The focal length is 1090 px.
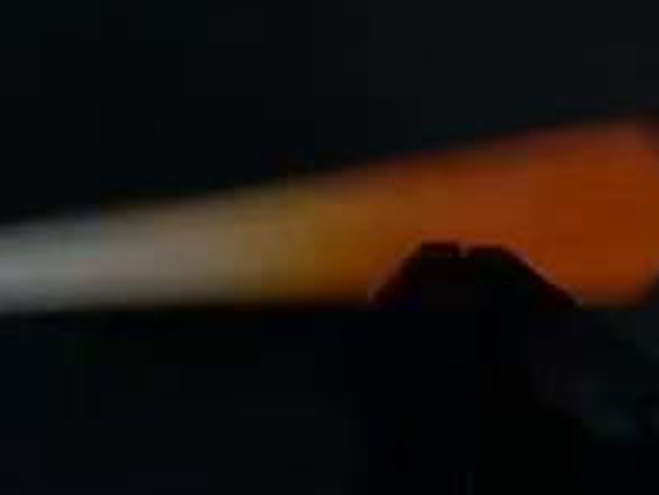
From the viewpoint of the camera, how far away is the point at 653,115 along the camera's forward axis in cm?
12.2

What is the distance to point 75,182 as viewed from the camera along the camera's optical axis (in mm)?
111

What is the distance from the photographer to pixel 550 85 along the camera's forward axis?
11.8 cm

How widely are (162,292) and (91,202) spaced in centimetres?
1.2

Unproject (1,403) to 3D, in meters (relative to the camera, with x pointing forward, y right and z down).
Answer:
(0.117, -0.034, 0.016)

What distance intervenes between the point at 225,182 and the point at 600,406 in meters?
0.053

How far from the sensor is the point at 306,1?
111 mm

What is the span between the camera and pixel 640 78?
0.121 meters

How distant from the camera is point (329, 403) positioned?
7.4 centimetres

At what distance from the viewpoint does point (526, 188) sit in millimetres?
119

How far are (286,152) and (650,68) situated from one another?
4.3cm

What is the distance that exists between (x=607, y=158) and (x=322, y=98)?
33 mm

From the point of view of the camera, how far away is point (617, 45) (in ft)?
0.391

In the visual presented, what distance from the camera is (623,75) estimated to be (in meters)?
0.120

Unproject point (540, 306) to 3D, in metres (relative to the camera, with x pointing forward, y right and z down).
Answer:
(0.091, 0.018, 0.005)

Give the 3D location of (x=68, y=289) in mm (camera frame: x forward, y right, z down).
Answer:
(113, -27, 4)

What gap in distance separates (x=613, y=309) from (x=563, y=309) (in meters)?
0.039

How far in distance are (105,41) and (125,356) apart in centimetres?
3.4
